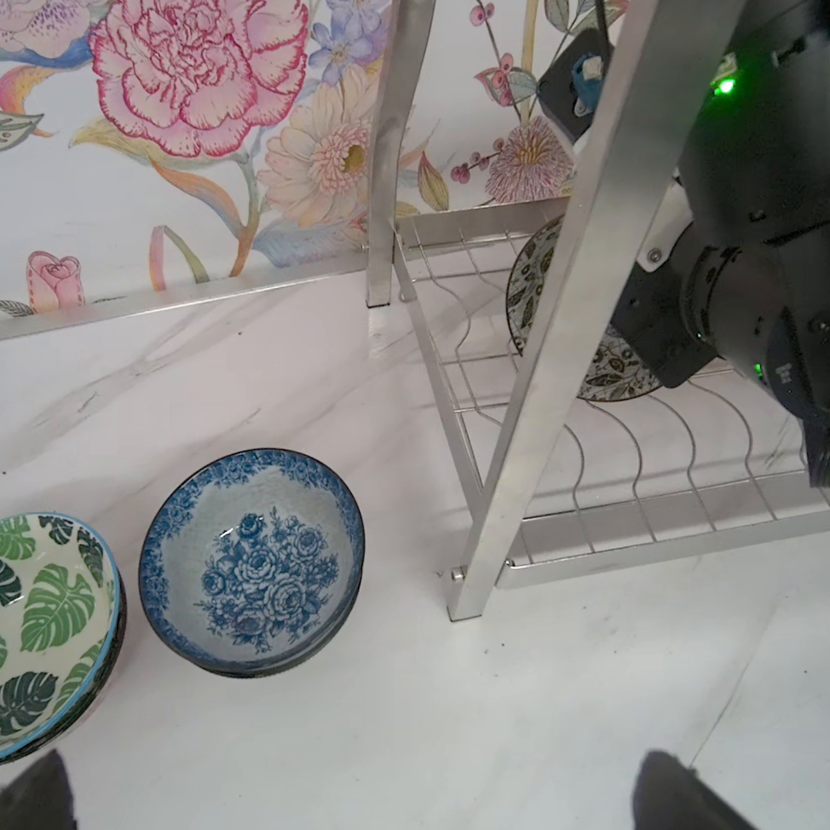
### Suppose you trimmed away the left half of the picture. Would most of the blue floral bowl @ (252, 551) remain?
no

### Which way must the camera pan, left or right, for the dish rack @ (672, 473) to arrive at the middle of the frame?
right

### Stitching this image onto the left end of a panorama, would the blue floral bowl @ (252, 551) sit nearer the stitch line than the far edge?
no

